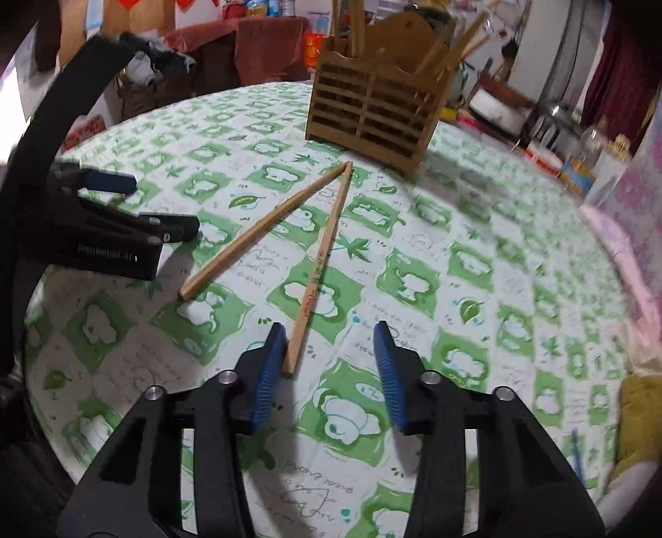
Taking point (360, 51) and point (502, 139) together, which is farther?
point (502, 139)

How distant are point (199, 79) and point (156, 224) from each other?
8.320 feet

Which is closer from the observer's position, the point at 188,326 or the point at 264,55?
the point at 188,326

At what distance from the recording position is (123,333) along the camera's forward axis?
3.99 inches

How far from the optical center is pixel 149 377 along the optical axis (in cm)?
9.2

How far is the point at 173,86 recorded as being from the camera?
4.281 feet

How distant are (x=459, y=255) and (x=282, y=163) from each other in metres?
0.19

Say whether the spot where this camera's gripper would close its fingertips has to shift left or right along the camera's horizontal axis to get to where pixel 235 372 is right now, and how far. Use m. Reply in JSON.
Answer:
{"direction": "left", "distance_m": 0.035}

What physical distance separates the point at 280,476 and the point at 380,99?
309 mm

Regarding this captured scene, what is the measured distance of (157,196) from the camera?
176 millimetres

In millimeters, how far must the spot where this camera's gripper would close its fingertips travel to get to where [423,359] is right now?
53

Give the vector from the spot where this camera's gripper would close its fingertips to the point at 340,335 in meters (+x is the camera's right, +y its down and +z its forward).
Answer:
(0.003, 0.001, 0.003)

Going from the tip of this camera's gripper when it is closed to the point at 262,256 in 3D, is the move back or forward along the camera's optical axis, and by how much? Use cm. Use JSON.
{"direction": "forward", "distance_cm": 2.8}

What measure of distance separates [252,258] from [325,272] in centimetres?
4.7

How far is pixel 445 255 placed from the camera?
7.45 inches

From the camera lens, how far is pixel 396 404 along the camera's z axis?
72 mm

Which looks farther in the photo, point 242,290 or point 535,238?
point 535,238

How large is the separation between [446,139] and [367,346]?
1.511ft

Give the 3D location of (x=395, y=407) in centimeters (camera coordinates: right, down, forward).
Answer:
(2.1, 4.7, 7.3)

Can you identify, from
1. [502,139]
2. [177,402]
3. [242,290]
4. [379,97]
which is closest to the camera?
[177,402]

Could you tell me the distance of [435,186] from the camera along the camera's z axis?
26.8 cm

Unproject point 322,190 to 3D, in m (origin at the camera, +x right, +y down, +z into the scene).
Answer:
(-0.008, -0.065, 0.217)

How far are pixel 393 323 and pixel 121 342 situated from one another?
15.6 centimetres

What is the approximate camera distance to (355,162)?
0.877 feet

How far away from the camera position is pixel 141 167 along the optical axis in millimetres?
202

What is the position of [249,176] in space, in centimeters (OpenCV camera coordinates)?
(-7.4, -8.0, 21.3)

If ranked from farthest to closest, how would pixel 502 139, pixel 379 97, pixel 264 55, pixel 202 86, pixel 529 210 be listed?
1. pixel 202 86
2. pixel 264 55
3. pixel 502 139
4. pixel 529 210
5. pixel 379 97
